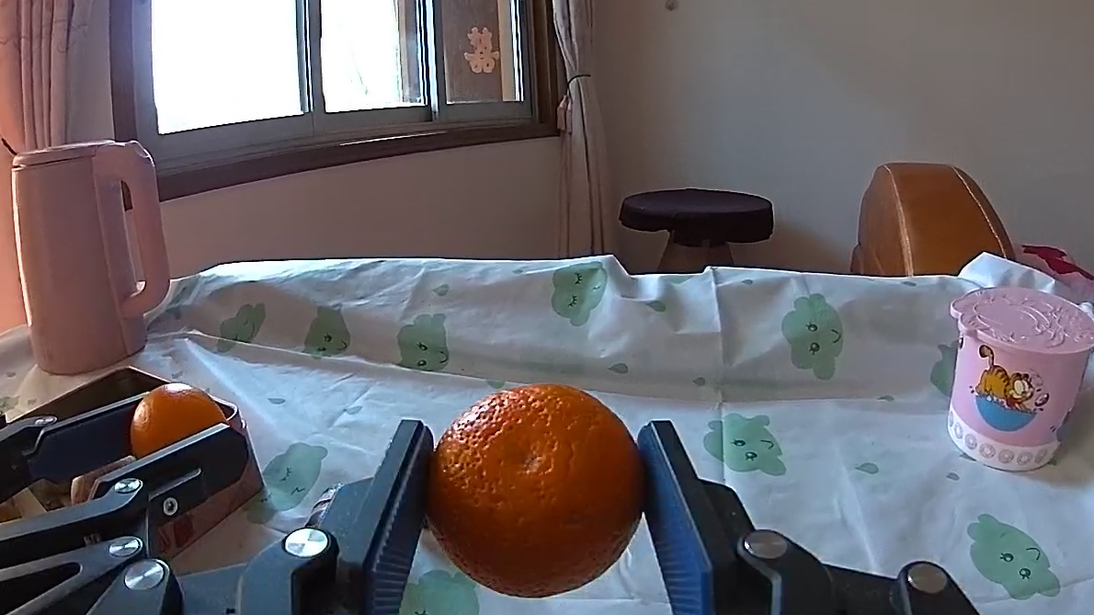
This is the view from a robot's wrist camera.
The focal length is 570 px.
<question>If the pink cup were exchanged with the pink kettle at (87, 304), would the pink cup have to travel rightward in the camera's view? Format: JSON</question>
<answer>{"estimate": "no"}</answer>
<question>Suppose scene points in front of the lens get negative z values. Which object's z is the minimum of the two, the pink cup or the rough-skinned orange at (536, 470)? Format: JSON</question>
<answer>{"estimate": "the pink cup"}</answer>
<question>Viewed from the camera, which direction does the pink kettle move if it trades places with the rough-skinned orange at (536, 470): right or left? Format: JSON</question>
<answer>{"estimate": "right"}</answer>
<question>Viewed upside down, would the rough-skinned orange at (536, 470) look lower in the photo than the pink kettle? Format: JSON</question>
<answer>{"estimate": "no"}</answer>
<question>Someone directly in front of the camera, looking back at it, wants to face the pink cup. Should they turn right or left? Format: JSON</question>
<answer>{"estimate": "left"}</answer>
<question>Turn the image a quarter turn counterclockwise. Which of the rough-skinned orange at (536, 470) or the pink kettle would then be further right? Format: JSON</question>
<answer>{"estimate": "the rough-skinned orange"}</answer>
